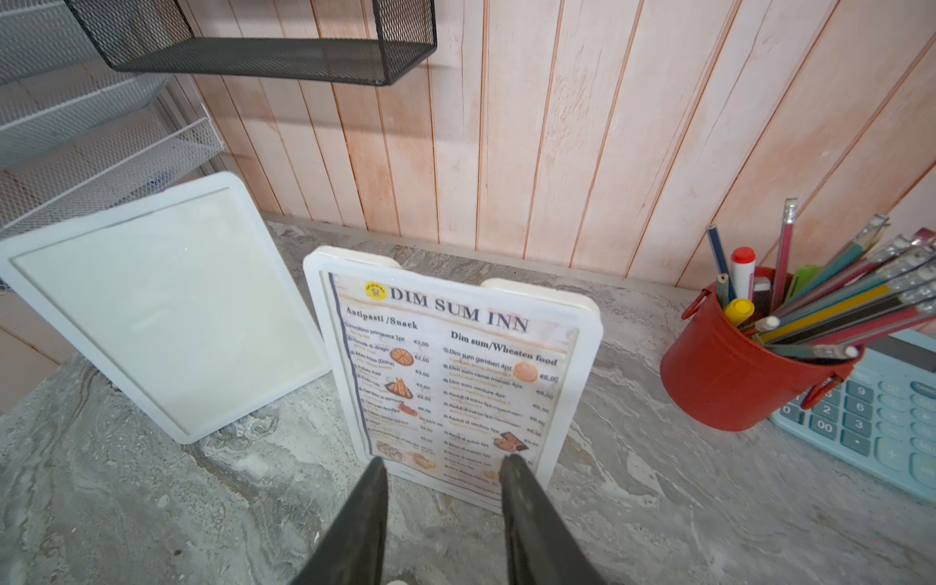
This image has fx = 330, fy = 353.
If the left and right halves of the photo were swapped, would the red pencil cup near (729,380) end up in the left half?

yes

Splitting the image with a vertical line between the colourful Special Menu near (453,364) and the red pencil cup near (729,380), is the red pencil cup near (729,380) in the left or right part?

right

